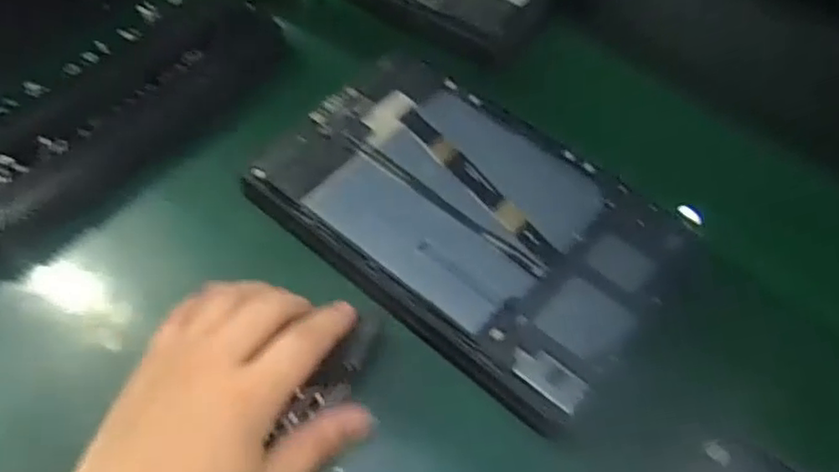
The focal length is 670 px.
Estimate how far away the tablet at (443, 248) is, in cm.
40.2
